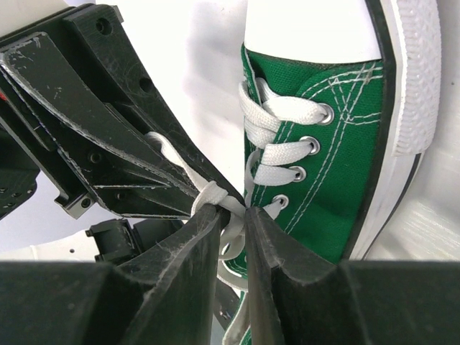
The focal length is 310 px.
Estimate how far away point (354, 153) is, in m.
0.128
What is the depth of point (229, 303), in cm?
43.6
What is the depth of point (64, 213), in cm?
76.3
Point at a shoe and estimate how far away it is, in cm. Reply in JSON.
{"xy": [339, 90], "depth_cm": 11.7}
